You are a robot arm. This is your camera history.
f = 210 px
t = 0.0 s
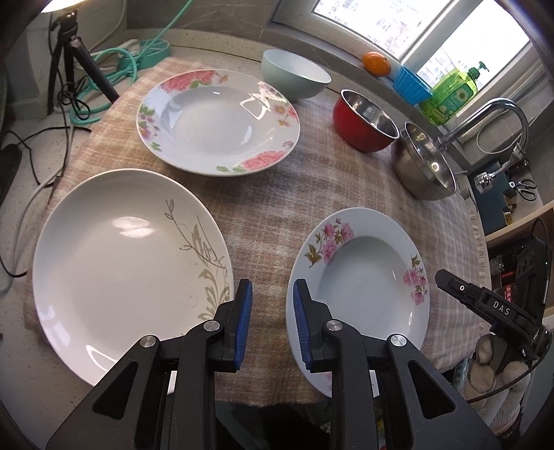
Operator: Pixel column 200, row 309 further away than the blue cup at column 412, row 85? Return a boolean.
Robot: false
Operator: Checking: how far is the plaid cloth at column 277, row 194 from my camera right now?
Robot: 21.9 centimeters
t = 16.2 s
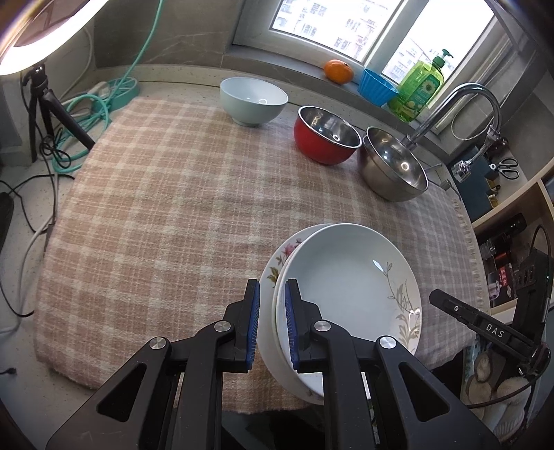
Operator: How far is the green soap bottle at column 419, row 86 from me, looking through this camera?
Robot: 37.2 centimeters
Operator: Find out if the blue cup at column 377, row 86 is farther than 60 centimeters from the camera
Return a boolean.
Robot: false
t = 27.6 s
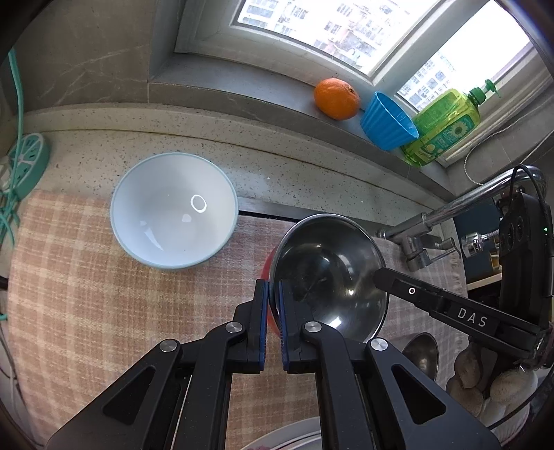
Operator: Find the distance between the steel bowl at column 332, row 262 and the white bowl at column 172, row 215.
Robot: 15.4 centimeters
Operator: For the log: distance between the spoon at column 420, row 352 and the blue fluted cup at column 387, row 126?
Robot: 34.9 centimeters
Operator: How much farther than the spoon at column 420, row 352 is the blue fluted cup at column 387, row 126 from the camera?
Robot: 8.0 centimeters
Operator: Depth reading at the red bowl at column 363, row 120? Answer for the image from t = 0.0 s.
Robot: 23.4 centimeters
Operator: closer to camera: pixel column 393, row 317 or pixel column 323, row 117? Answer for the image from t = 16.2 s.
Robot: pixel column 393, row 317
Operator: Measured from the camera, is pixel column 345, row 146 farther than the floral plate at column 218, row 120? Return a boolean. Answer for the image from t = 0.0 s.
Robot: true
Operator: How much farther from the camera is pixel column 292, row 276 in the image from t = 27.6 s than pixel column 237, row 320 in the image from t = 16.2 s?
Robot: 8.2 centimeters
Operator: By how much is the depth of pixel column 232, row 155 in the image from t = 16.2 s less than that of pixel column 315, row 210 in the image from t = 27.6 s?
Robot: 5.0 centimeters
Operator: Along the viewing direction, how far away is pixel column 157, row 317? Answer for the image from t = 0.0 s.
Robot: 14.1 centimeters
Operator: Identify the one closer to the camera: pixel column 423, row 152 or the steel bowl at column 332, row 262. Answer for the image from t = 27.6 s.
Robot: the steel bowl at column 332, row 262
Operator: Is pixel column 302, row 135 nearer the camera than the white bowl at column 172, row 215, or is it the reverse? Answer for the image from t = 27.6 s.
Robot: the white bowl at column 172, row 215
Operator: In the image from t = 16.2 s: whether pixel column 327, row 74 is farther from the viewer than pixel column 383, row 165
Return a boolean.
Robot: true
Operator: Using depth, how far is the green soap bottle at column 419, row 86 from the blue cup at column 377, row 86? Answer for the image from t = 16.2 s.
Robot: 13.9 centimeters
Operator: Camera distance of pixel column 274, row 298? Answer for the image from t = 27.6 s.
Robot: 11.6 centimeters
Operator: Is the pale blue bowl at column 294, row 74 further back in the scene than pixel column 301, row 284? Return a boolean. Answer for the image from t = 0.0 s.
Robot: true
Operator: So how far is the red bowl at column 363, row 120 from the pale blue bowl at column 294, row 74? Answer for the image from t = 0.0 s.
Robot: 10.8 centimeters
